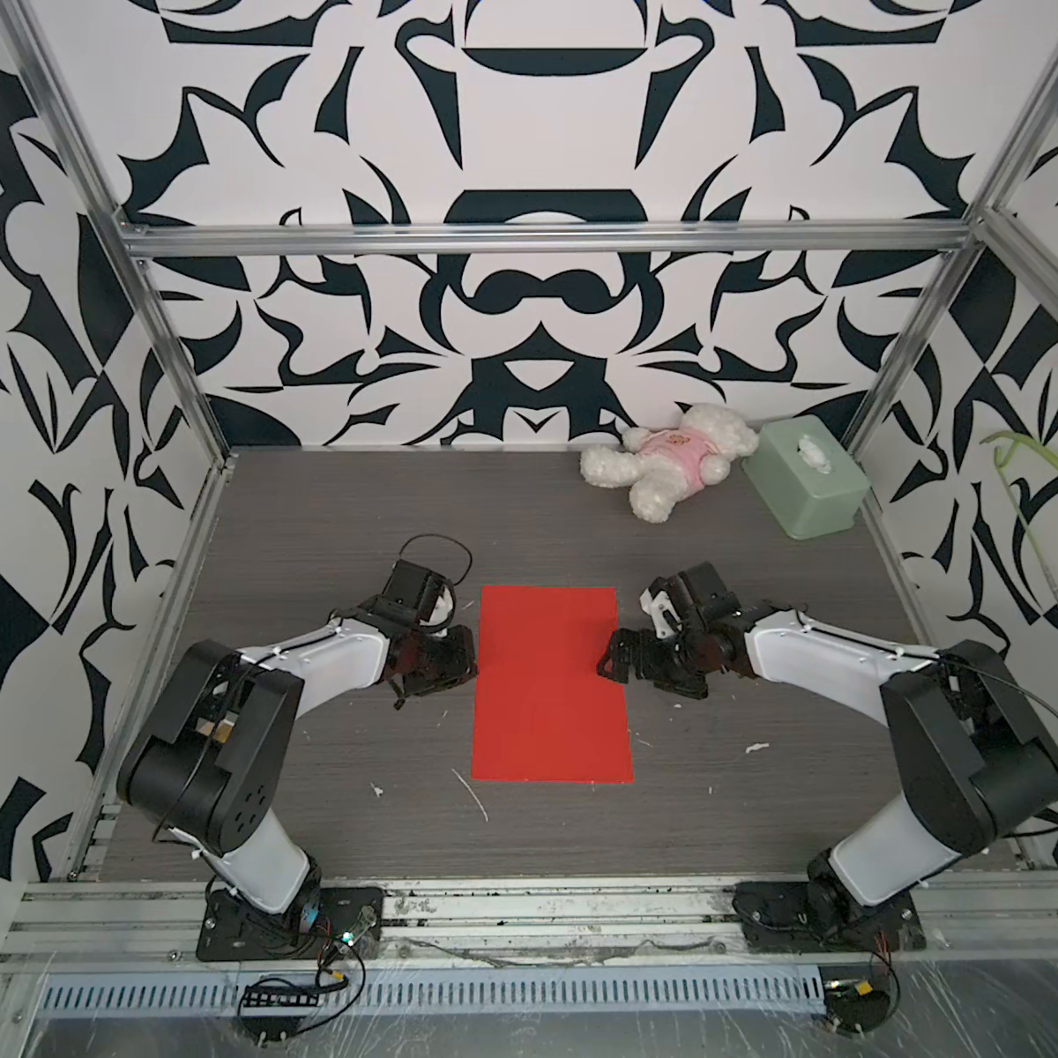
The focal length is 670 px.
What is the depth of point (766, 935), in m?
0.74
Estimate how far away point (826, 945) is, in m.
0.73
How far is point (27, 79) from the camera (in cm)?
77.0
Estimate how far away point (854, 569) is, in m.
1.09
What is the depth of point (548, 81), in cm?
79.6
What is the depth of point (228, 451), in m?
1.25
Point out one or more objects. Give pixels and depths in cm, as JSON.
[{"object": "aluminium frame crossbar", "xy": [937, 235], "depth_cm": 94.5}, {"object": "white slotted cable duct", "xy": [458, 993], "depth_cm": 71.7}, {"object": "small black connector box", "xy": [850, 1002], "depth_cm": 73.0}]
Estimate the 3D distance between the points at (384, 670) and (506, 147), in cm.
67.2
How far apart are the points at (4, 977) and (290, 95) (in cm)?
105.1
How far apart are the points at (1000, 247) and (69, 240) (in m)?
1.21
